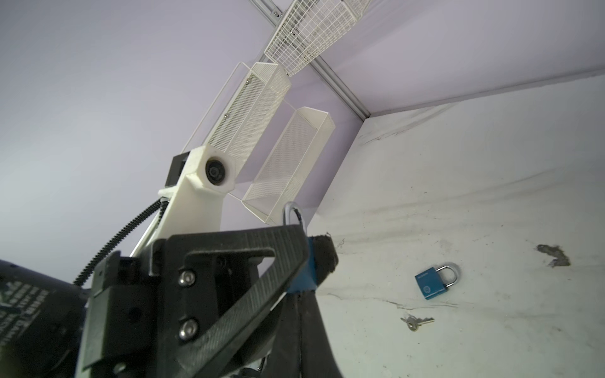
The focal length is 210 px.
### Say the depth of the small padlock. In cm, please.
34.1 cm.

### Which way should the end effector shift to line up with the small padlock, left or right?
Right.

